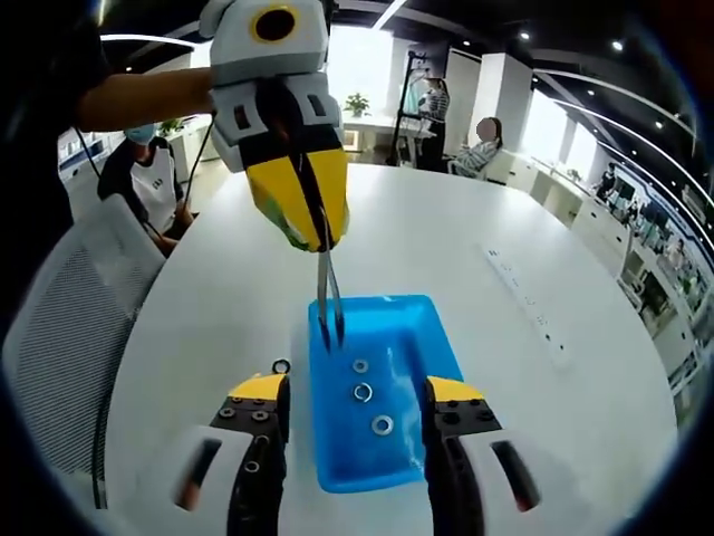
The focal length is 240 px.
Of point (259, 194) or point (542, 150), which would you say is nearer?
point (259, 194)

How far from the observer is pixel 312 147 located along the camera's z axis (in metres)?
0.104

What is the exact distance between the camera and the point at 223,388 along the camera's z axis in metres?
0.185

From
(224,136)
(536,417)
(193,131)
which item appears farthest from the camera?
(193,131)

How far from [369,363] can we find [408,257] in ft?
0.641

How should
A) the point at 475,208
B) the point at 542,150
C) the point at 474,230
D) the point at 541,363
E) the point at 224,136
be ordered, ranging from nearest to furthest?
1. the point at 224,136
2. the point at 541,363
3. the point at 474,230
4. the point at 475,208
5. the point at 542,150

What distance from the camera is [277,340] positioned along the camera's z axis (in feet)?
0.778

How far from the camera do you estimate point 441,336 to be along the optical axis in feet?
0.666

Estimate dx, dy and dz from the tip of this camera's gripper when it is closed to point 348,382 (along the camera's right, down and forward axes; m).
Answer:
(-0.013, 0.043, 0.083)

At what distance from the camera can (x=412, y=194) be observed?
22.39 inches

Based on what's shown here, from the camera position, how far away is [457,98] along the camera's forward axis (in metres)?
2.922

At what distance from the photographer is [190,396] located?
0.550 feet

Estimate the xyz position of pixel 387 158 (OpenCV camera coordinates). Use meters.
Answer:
(0.338, -1.331, 2.489)

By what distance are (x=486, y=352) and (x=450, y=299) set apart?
0.297 feet

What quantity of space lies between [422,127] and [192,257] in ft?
6.964

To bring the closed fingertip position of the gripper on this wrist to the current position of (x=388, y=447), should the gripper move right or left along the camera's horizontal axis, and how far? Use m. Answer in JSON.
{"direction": "right", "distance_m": 0.022}

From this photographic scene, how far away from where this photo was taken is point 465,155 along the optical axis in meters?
1.665

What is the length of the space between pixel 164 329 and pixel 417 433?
30.8 centimetres

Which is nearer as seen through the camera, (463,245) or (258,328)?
(258,328)

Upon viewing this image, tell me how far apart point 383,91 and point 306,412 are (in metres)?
4.002

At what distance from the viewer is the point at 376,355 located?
0.768 feet

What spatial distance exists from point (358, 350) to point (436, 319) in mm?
86

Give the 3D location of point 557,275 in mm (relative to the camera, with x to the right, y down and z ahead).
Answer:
(441, 5, 387)

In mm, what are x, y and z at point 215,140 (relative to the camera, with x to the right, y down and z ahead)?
(-80, -75, 99)

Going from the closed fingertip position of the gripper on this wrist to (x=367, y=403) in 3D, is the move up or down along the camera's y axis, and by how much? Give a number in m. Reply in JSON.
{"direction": "down", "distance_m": 0.058}

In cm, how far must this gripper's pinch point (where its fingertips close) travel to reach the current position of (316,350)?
7.4

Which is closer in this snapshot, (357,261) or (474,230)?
(357,261)
